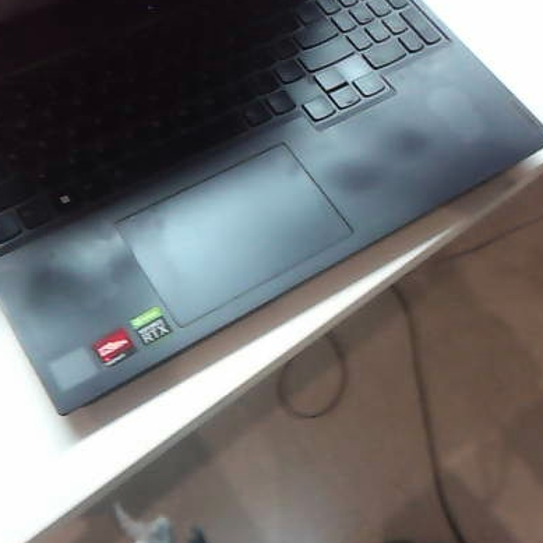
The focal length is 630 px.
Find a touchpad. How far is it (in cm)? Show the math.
Location: (233, 232)
Edges: (148, 277), (315, 184)
Span in pixels = sqrt((315 - 148)^2 + (277 - 184)^2) = 191 px
Actual span ≈ 11.9 cm
Depth = focal length * actual span / span in pixels = 630 * 11.9 / 191 = 39.3 cm
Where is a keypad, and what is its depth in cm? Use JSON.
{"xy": [359, 30], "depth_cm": 44.8}
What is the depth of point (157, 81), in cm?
41.2
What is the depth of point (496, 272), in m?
1.29
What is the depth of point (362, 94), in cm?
42.5
